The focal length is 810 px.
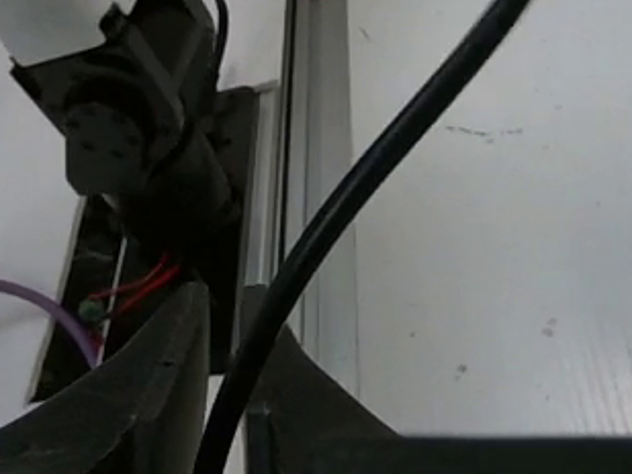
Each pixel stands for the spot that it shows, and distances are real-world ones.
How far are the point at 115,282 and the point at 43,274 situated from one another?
0.180 feet

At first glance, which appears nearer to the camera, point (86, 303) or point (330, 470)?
point (330, 470)

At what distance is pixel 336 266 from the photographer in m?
0.403

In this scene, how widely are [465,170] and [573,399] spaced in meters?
0.134

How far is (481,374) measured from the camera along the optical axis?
34.1cm

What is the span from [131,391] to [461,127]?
36.2cm

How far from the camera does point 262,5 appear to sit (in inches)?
21.71

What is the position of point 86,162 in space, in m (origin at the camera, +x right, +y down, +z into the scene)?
(-0.104, -0.034, 0.355)

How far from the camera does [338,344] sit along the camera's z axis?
0.377 meters

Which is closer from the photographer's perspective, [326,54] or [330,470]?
[330,470]

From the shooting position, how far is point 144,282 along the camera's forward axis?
1.376 feet

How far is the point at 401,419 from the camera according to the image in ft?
1.114

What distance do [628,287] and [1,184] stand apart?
38.7 centimetres

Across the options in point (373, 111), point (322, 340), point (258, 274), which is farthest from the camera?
point (373, 111)

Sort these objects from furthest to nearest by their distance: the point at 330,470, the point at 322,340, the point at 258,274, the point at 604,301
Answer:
the point at 258,274 > the point at 322,340 > the point at 604,301 > the point at 330,470

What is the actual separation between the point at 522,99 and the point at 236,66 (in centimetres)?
18.6

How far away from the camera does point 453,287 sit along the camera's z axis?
0.372m

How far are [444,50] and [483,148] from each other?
8.5cm

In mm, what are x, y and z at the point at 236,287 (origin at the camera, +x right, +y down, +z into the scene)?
(-40, 25, 399)

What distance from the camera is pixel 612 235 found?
14.32 inches

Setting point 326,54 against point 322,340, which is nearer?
point 322,340

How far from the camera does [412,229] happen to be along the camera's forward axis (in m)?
0.399

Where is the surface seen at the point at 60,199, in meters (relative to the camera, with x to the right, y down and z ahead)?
(-0.161, -0.024, 0.493)
